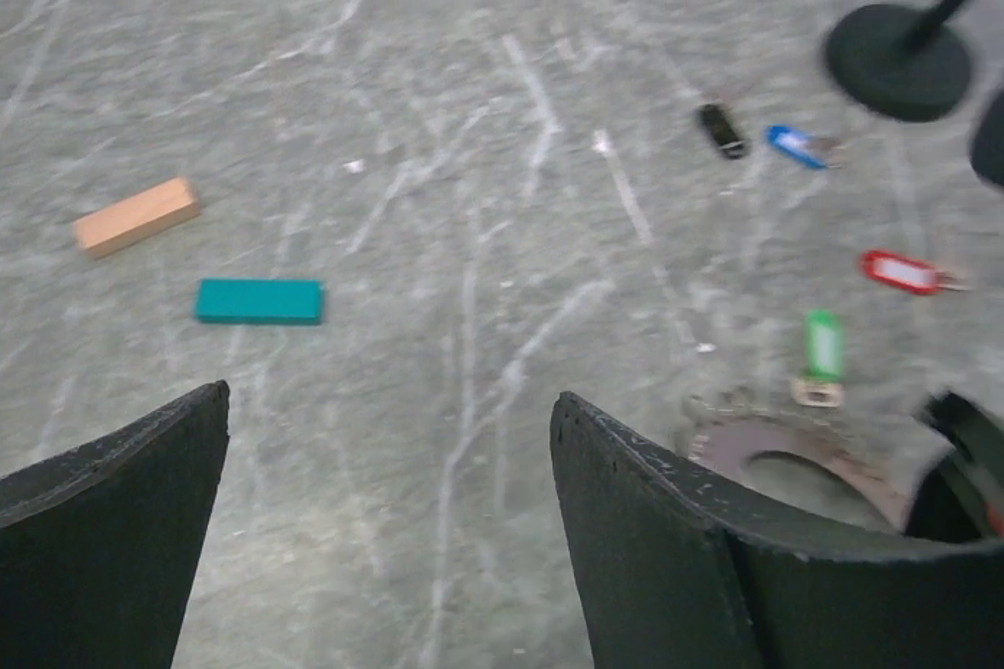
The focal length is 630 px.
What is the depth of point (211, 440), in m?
0.14
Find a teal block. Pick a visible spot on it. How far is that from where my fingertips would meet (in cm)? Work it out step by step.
Where the fingertips would meet: pixel (388, 400), depth ≈ 14.9 cm
Teal block: pixel (234, 302), depth ≈ 38.0 cm
Forward = object depth − fingertip depth = 38.0 − 14.9 = 23.1 cm
Right of the fingertips ≈ -10.3 cm
Down from the fingertips ≈ -3.3 cm
Straight-line distance = √(forward² + right² + down²) = √(23.1² + (-10.3)² + (-3.3)²) = 25.5 cm
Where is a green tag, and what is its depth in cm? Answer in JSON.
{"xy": [825, 340], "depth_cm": 37.8}
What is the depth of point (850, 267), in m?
0.41
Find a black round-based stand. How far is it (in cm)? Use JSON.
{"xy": [897, 56], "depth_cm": 46.3}
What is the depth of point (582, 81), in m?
0.47
